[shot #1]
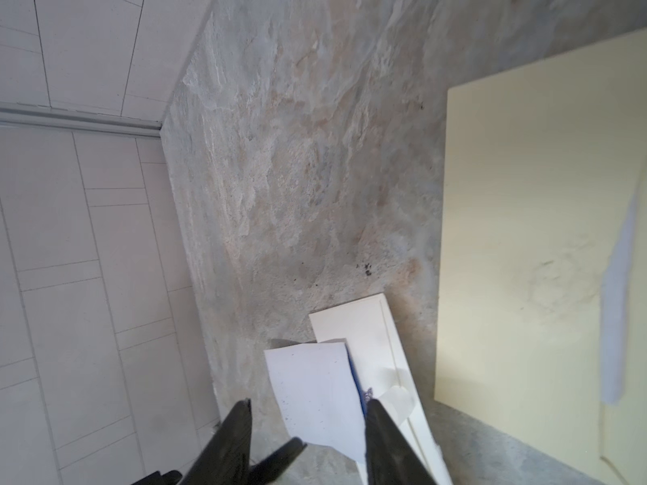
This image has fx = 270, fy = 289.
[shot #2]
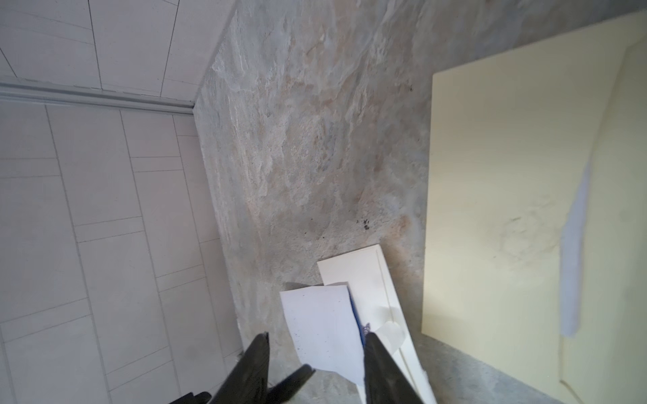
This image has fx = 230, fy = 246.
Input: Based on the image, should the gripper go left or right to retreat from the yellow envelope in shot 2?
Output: left
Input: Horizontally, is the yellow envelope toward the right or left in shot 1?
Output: right
